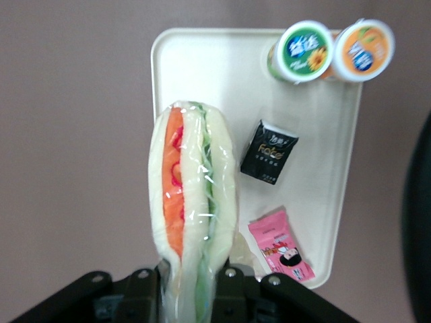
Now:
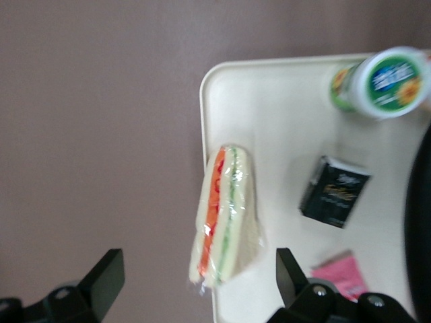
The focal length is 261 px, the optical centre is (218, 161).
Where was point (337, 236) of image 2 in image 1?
[271, 193]
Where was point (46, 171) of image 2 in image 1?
[4, 124]
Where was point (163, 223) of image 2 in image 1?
[117, 177]
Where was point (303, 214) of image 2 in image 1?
[240, 170]
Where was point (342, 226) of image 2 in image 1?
[274, 183]
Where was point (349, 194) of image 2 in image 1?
[279, 154]
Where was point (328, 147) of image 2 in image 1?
[266, 112]
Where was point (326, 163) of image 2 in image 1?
[261, 125]
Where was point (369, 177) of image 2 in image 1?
[297, 139]
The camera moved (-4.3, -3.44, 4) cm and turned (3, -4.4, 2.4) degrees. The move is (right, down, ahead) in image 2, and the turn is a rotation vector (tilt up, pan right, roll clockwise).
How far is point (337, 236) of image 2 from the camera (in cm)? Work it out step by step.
Match in image 1: (271, 193)
Lens distortion: small
Corrected for the turn = (271, 193) rotated by (-3, 4.4, -2.4) degrees = (294, 205)
Disparity in x = 294 - 337 = -43 px
Pixels from centre = 294 - 218 = 76 px
Depth = (focal length × move right - pixels from centre × move ahead) / disparity = (261 × (-4.3) - 76 × 4) / (-43) = (-1122.3 - 304) / (-43) = -1426.3 / (-43) = 33.2 cm
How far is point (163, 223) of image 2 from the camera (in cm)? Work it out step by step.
Match in image 1: (117, 177)
Lens distortion: small
Corrected for the turn = (117, 177) rotated by (-3, 4.4, -2.4) degrees = (140, 194)
Disparity in y = 194 - 223 = -29 px
Pixels from centre = 194 - 161 = 33 px
Depth = (focal length × move down - pixels from centre × move ahead) / disparity = (261 × (-3.44) - 33 × 4) / (-29) = (-897.84 - 132) / (-29) = -1029.84 / (-29) = 35.5 cm
